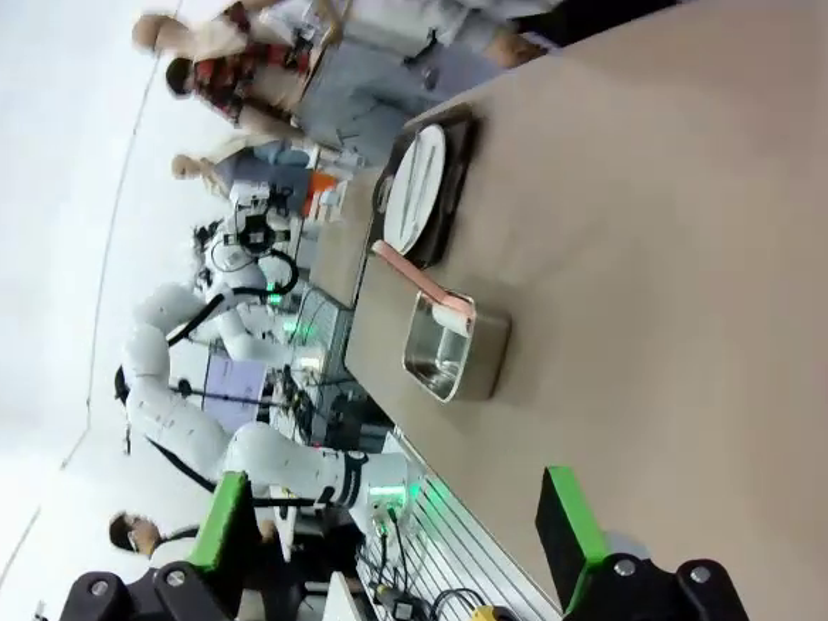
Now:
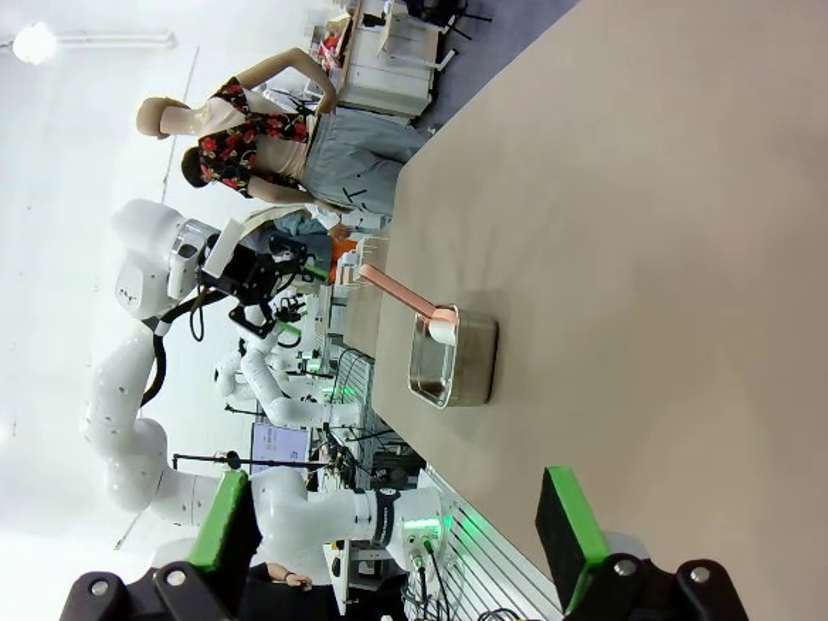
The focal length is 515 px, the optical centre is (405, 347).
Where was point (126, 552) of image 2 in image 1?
[71, 472]
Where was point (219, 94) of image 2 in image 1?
[220, 18]
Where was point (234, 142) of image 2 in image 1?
[231, 70]
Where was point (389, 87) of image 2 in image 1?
[390, 22]
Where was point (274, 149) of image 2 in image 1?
[271, 80]
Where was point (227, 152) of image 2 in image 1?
[222, 79]
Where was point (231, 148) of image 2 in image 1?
[227, 75]
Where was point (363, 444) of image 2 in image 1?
[323, 390]
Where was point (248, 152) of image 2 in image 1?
[245, 82]
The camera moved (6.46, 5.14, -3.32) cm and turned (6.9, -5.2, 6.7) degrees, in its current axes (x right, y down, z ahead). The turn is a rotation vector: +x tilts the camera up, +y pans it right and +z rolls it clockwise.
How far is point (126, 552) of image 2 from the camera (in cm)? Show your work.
Same point in image 1: (71, 472)
Lens distortion: too large to triangulate
Depth by eye: about 403.4 cm
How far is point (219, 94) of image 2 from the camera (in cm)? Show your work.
Same point in image 1: (220, 18)
Lens distortion: too large to triangulate
Depth by eye: about 146.3 cm
